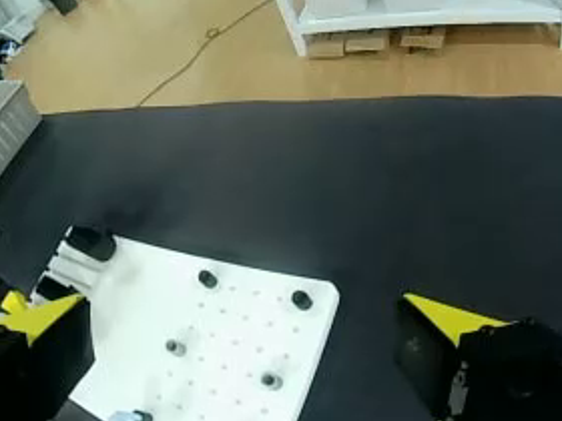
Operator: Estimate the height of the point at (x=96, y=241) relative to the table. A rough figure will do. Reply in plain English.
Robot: Its height is 28 millimetres.
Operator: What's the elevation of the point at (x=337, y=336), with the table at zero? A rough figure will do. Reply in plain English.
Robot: Its height is 0 millimetres.
